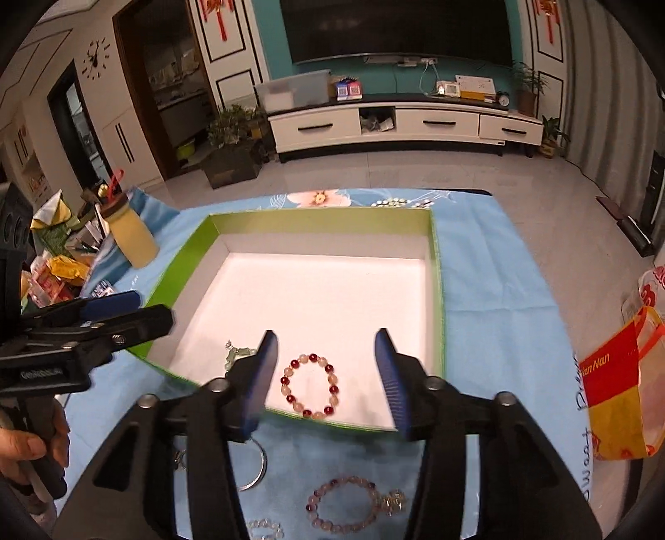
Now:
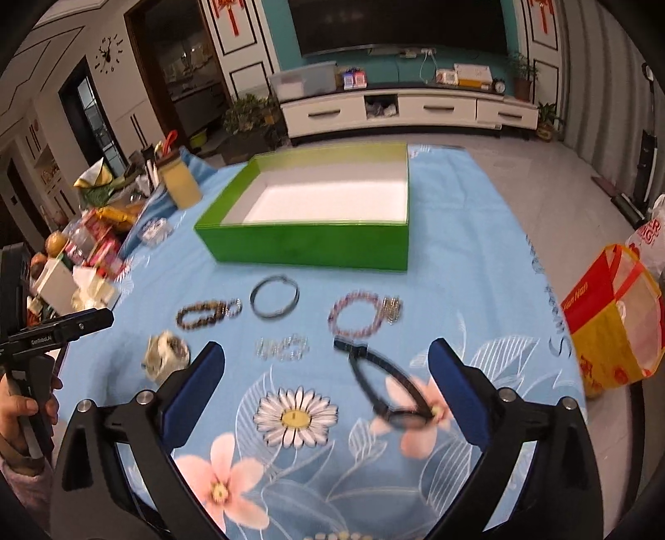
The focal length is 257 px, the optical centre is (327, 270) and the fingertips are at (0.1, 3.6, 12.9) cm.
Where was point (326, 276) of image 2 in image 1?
[303, 442]
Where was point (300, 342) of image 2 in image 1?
[272, 527]
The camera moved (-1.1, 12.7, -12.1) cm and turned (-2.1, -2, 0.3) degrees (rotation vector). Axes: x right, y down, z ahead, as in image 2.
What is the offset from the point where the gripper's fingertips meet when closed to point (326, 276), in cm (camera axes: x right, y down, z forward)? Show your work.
In image 1: (303, 442)
Lens distortion: too large to triangulate
Depth by eye ≈ 30.3 cm
Right of the camera = (x − centre x) × depth / focal length = (326 − 327) × 30.3 / 257 = -0.1 cm
Down from the camera = (y − centre y) × depth / focal length = (276 − 270) × 30.3 / 257 = 0.7 cm
From the fingertips = (right, down, depth) − fingertips = (-0.1, 0.7, 30.3) − (0.1, 3.6, 12.9) = (-0.2, -2.9, 17.4) cm
Would the fingertips close on that exact spot? no
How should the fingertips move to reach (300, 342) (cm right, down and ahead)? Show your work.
In image 1: (272, 527)
Lens distortion: too large to triangulate
Depth by eye ≈ 25.1 cm
Right of the camera ≈ -2.8 cm
Down from the camera ≈ 7.3 cm
From the fingertips = (right, down, depth) − fingertips = (-2.8, 7.3, 25.1) − (0.1, 3.6, 12.9) = (-2.9, 3.7, 12.2) cm
Would the fingertips close on that exact spot? no
